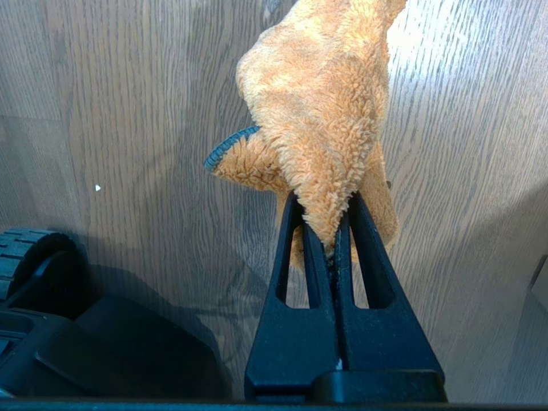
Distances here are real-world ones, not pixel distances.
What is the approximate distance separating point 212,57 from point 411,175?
0.25 meters

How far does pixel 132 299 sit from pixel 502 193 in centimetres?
50.6

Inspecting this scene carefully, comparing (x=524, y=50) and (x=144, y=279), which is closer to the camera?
(x=524, y=50)

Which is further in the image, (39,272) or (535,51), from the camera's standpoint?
(39,272)

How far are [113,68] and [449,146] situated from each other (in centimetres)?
37.5

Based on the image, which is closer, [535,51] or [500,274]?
[535,51]

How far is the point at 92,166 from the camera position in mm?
459

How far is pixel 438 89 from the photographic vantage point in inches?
14.67

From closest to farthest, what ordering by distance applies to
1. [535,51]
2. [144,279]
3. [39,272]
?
1. [535,51]
2. [39,272]
3. [144,279]

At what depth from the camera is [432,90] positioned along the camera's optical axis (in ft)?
1.23

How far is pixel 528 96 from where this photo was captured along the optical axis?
1.199 feet

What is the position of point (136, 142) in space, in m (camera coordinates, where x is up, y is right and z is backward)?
(0.072, -0.161, -0.438)

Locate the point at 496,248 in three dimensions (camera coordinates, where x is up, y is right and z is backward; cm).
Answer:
(-5.4, 28.0, -44.7)

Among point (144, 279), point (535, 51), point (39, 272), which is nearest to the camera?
point (535, 51)

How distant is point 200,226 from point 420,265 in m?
0.29

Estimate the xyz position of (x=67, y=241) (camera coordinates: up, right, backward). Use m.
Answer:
(-0.047, -0.269, -0.491)

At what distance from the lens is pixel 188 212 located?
0.47 meters

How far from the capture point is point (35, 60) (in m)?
0.41

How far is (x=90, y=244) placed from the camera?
1.670ft

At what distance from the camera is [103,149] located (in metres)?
0.45

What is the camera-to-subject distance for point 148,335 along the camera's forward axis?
485 mm

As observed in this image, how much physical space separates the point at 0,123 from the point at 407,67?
1.534 ft

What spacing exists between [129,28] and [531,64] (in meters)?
0.41
